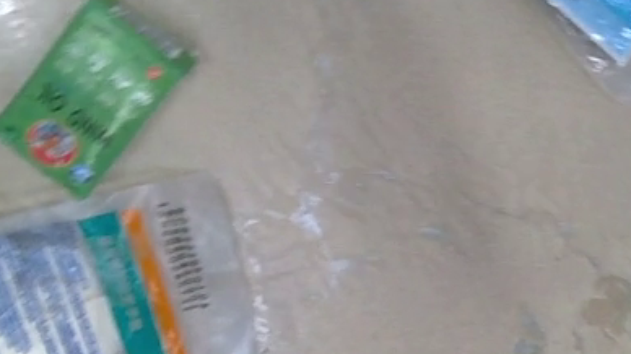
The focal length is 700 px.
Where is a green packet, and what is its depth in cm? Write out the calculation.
Pixel: (108, 73)
Opposite edges: (34, 166), (147, 23)
Apparent size = √((147 − 34)² + (166 − 23)²) = 182 px
Real size ≈ 5.7 cm
Depth = focal length × real size ÷ apparent size = 700 × 5.7 ÷ 182 = 21.9 cm
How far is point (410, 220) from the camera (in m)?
0.264
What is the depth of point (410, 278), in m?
0.275
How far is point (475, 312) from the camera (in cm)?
28.7
